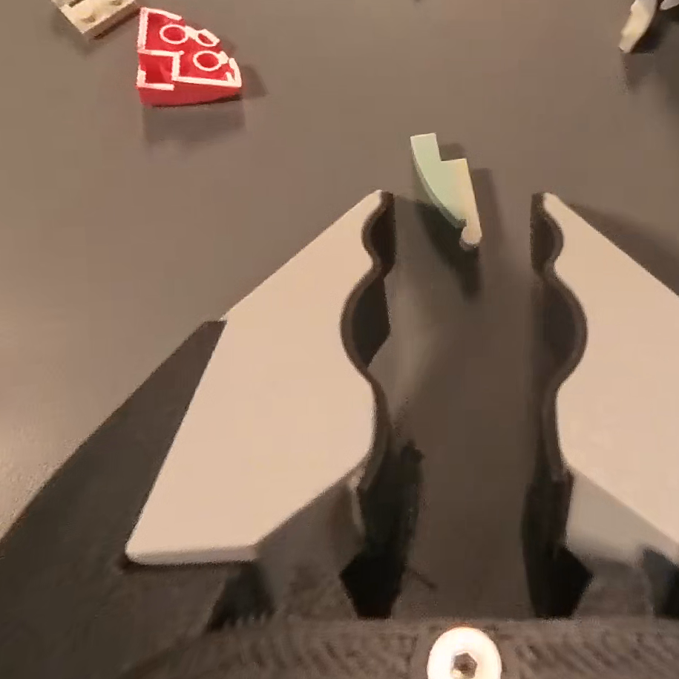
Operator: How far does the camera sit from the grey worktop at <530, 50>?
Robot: 15.2cm
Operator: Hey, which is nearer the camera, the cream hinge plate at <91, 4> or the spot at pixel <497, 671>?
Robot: the spot at pixel <497, 671>
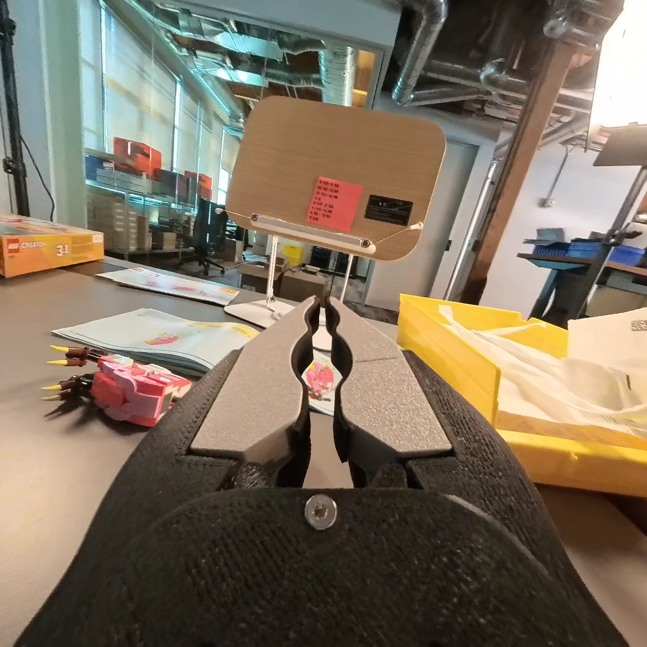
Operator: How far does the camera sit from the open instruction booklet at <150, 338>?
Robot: 32.2cm
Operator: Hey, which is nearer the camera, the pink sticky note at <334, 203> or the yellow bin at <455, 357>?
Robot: the yellow bin
